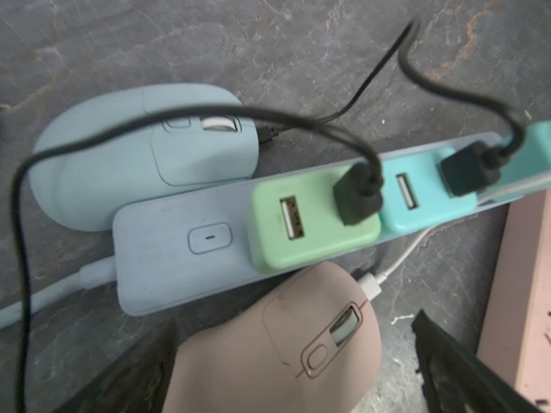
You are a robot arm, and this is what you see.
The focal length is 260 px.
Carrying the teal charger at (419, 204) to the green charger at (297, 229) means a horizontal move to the left in the frame.
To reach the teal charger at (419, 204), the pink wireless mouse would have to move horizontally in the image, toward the right.
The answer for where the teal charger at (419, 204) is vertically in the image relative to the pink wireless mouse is up.
